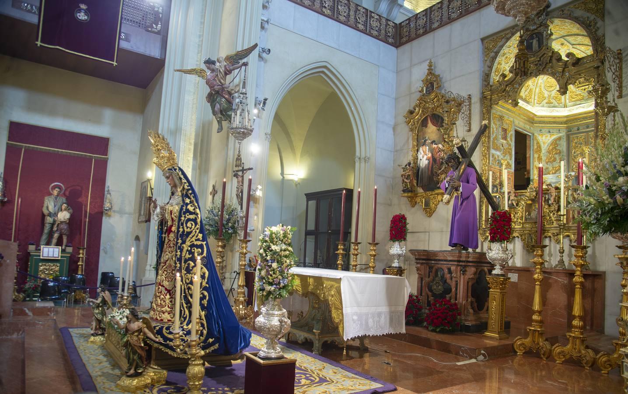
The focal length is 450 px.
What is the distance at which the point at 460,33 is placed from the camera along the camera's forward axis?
34.6ft

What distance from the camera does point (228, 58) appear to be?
832cm

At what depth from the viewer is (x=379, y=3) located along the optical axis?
13844 millimetres

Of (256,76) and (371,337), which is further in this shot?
(256,76)

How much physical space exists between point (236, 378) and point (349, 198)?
8960 millimetres

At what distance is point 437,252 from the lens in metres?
7.18

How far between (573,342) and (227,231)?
5578 millimetres

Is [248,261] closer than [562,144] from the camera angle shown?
Yes

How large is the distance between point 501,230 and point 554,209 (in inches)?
121

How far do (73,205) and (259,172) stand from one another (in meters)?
6.93

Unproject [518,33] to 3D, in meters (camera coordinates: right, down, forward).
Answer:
(4.27, -3.42, 9.50)

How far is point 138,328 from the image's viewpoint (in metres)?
3.66

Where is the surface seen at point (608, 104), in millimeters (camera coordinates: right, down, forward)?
(5011, -1571, 7727)

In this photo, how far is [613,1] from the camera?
7898 millimetres

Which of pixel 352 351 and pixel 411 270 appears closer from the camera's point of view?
pixel 352 351

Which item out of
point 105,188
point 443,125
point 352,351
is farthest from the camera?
point 105,188

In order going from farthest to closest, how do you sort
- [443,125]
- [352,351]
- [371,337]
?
[443,125]
[371,337]
[352,351]

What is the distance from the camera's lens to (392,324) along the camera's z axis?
5.37 meters

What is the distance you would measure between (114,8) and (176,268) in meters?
9.24

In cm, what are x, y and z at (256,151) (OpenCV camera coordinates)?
(-117, -92, 920)

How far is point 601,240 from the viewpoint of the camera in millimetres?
7613

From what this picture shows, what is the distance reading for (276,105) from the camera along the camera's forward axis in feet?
32.7

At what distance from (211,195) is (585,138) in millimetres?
8409
